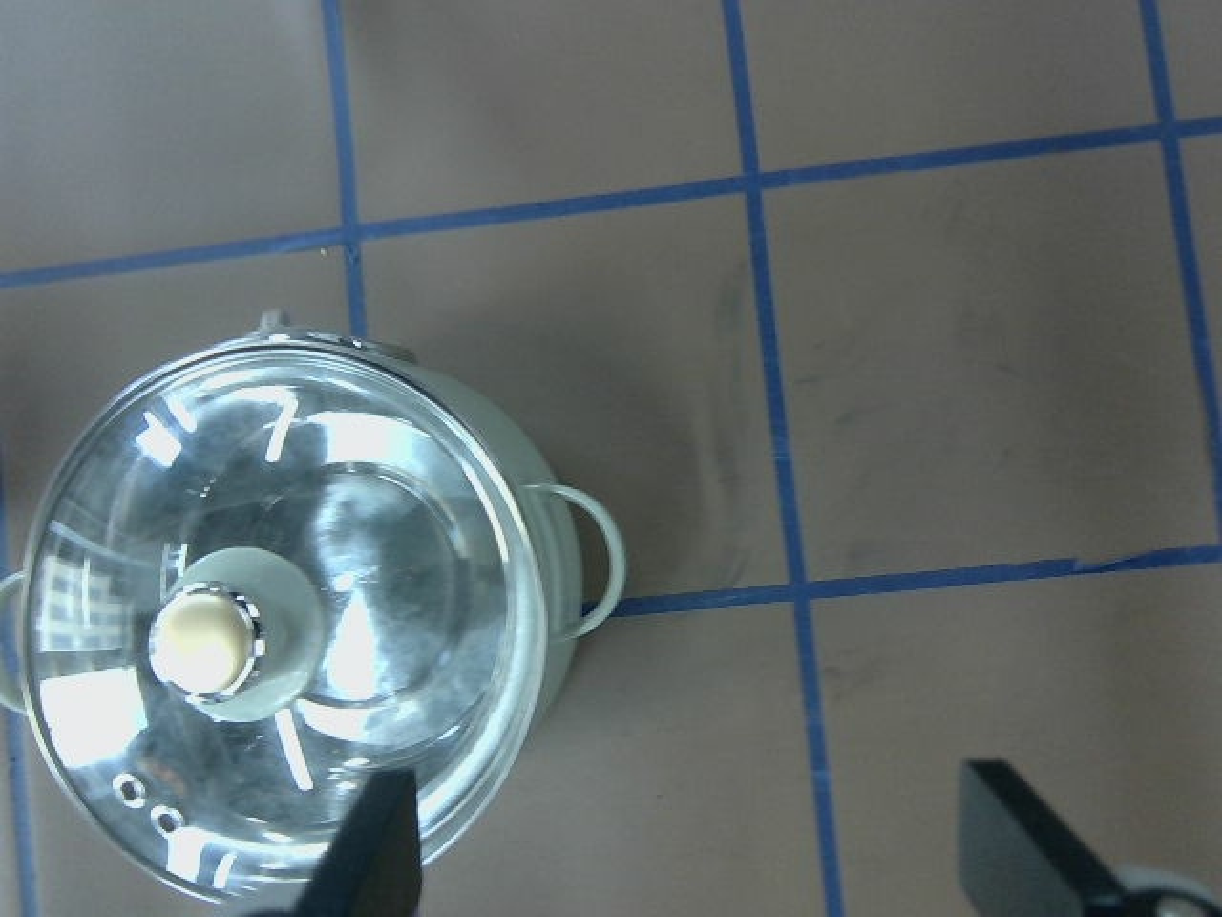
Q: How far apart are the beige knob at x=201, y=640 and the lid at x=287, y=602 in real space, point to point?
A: Approx. 3.7 centimetres.
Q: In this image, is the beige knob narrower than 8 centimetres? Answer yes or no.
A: Yes.
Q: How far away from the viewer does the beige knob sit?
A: Approx. 31.8 centimetres.
